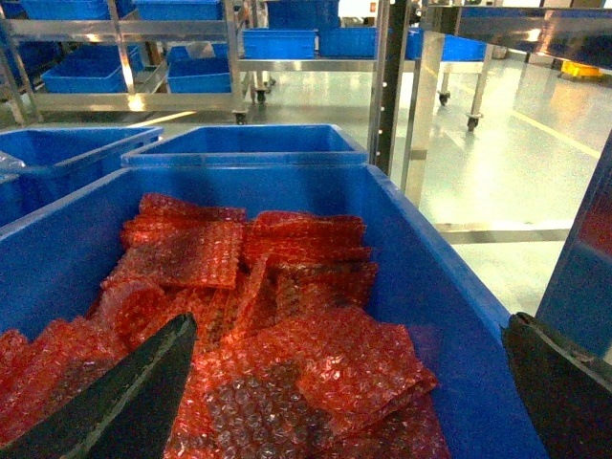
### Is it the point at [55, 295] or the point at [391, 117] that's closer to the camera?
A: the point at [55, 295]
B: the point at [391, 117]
A: the point at [55, 295]

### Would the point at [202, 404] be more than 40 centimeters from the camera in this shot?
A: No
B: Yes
A: No

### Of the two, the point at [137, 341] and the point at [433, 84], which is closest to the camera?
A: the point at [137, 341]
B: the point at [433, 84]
A: the point at [137, 341]

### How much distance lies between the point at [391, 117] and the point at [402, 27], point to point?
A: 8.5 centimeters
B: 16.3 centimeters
B: 16.3 centimeters

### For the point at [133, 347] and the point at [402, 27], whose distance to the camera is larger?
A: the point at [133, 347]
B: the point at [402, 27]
B: the point at [402, 27]

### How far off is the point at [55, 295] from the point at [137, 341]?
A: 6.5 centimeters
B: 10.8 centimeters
B: 10.8 centimeters

